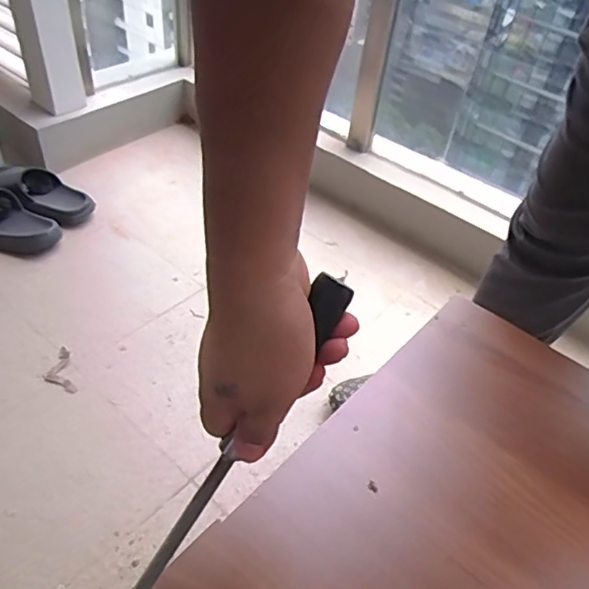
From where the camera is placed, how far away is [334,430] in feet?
1.527

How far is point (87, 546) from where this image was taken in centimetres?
72.8

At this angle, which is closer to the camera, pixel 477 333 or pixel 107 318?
pixel 477 333

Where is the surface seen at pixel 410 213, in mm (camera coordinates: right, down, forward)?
(250, -174, 1208)

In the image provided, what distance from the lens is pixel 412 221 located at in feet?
3.954

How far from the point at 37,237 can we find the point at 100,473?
533mm

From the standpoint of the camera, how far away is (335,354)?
33.0cm

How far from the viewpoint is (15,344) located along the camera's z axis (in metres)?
0.942

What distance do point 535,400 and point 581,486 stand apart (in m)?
0.085

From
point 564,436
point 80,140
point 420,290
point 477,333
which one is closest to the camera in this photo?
point 564,436

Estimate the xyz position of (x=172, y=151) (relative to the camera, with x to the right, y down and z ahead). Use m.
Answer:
(-0.327, -0.382, 1.476)

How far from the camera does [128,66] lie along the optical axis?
4.652 feet

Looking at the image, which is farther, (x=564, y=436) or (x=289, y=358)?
(x=564, y=436)

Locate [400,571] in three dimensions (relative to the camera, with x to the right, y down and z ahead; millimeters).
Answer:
(76, 200, 396)

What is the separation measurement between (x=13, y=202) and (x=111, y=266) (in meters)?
0.254

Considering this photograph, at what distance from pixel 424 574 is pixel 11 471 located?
2.068 feet

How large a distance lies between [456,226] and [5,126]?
101.8 centimetres

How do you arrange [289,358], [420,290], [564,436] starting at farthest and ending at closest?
[420,290] → [564,436] → [289,358]

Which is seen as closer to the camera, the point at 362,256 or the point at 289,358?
the point at 289,358

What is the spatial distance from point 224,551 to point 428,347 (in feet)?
0.896

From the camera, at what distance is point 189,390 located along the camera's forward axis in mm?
943

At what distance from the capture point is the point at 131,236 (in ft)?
3.934

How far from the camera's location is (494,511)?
0.440m
